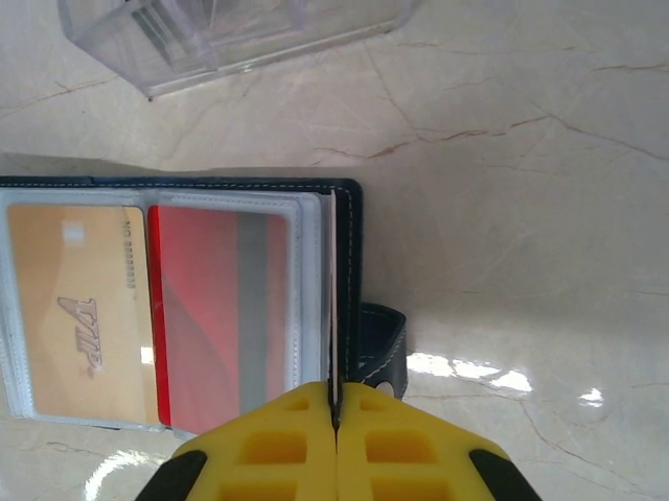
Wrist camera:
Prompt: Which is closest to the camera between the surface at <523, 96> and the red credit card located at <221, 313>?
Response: surface at <523, 96>

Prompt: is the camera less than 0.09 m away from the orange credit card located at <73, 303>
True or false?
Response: False

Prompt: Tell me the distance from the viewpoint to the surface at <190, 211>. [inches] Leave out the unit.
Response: 5.4

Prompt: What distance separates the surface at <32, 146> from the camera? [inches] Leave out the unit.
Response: 6.6

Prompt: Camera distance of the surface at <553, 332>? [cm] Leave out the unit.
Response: 12.3

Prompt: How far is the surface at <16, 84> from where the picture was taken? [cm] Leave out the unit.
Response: 16.4

